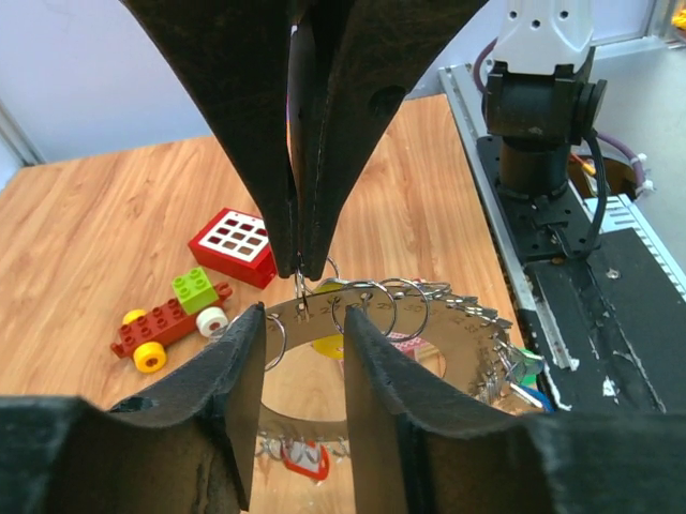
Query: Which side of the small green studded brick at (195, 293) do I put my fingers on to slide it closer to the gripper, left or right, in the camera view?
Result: left
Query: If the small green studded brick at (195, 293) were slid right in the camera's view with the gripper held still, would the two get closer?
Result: yes
